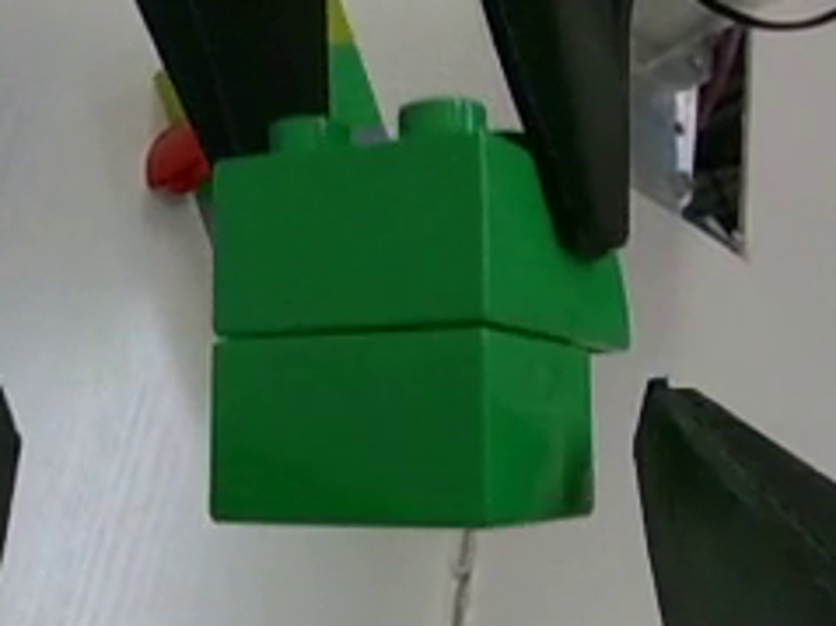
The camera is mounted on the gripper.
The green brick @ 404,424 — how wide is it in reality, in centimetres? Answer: About 1.9 centimetres
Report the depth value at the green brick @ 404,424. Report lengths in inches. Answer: About 5.3 inches
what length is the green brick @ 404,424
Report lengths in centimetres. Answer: About 4.1 centimetres
